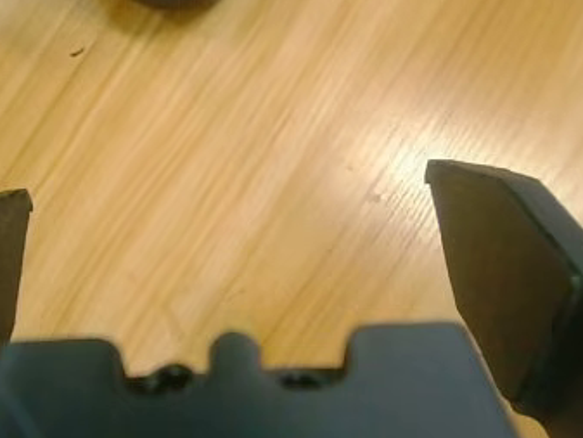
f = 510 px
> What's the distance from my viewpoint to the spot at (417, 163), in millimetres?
Roughly 236 mm
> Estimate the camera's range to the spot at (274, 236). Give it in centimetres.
Roughly 22.6 cm
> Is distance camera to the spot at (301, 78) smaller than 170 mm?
Nope
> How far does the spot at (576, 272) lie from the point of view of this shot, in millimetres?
Roughly 79 mm
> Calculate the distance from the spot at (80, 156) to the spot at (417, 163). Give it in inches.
Roughly 6.0 in
